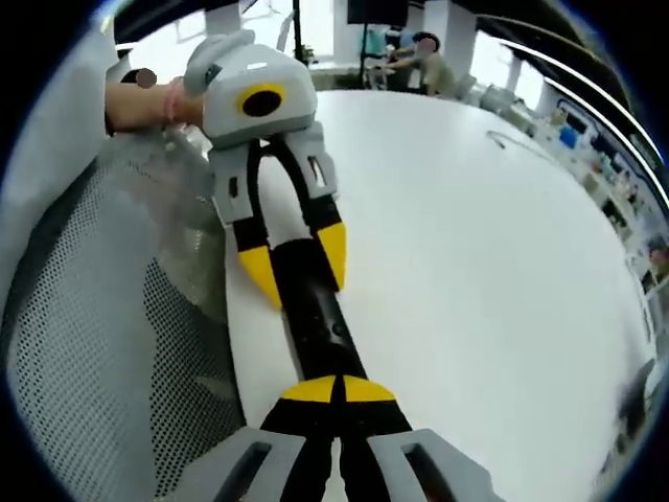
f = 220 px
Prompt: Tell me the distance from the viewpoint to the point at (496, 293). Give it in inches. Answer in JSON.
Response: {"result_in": 6.7}

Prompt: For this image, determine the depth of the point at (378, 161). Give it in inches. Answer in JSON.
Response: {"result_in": 11.2}

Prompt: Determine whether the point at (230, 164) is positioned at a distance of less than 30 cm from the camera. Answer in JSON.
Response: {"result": true}

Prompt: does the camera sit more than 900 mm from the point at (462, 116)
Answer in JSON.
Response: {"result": false}

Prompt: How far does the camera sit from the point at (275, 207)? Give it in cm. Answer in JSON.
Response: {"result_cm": 22.9}

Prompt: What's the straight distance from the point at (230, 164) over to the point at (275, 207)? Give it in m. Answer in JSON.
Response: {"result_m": 0.096}

